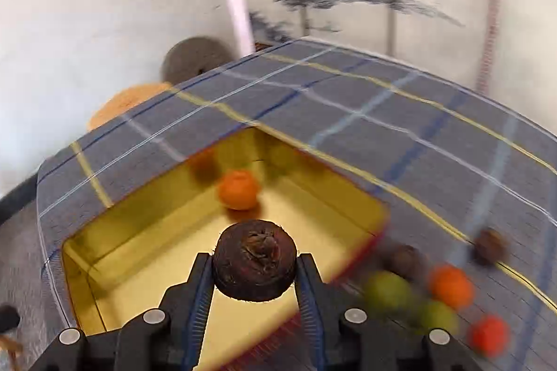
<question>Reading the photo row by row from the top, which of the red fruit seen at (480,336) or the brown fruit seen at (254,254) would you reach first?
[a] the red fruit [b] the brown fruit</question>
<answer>b</answer>
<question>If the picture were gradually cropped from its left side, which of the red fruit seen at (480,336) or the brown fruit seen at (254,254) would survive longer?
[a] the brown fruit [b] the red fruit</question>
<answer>b</answer>
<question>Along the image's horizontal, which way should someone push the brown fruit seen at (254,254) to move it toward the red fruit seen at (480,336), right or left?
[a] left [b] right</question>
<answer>b</answer>
